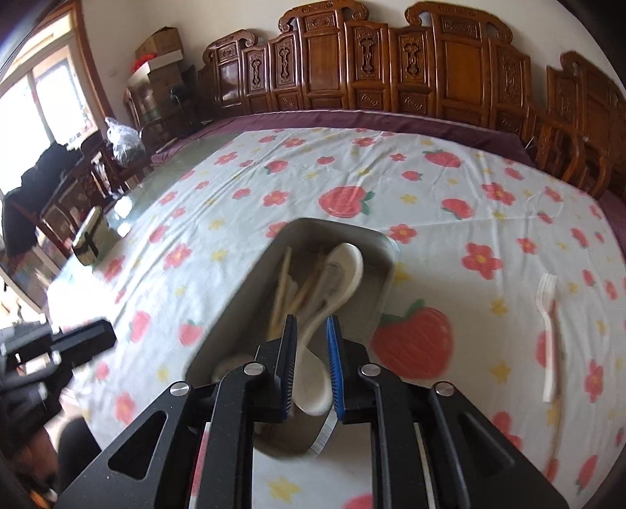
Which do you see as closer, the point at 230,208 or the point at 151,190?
the point at 230,208

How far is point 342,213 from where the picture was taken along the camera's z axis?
330 millimetres

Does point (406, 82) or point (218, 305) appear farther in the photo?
point (406, 82)

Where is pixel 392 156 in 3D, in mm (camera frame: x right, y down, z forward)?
(158, -211, 420)

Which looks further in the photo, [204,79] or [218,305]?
[204,79]

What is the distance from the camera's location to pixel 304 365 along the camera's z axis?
0.630ft

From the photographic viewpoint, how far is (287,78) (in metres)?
1.06

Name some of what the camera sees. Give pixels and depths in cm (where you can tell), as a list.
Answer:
- small box (90,235)
- grey metal tray (385,255): 22.4 cm
- white plastic fork (550,333)

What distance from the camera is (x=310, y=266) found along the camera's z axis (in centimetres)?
26.9

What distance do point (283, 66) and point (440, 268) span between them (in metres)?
1.41

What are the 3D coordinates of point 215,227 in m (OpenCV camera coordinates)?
(-0.155, -0.059, 0.363)

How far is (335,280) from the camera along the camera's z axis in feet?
0.79

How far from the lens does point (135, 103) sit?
109.5cm

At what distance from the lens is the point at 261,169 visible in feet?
1.51

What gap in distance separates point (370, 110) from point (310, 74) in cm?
39.5

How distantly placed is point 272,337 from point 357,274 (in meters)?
0.10

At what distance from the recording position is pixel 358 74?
89.7 centimetres

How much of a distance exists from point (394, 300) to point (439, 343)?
0.06m
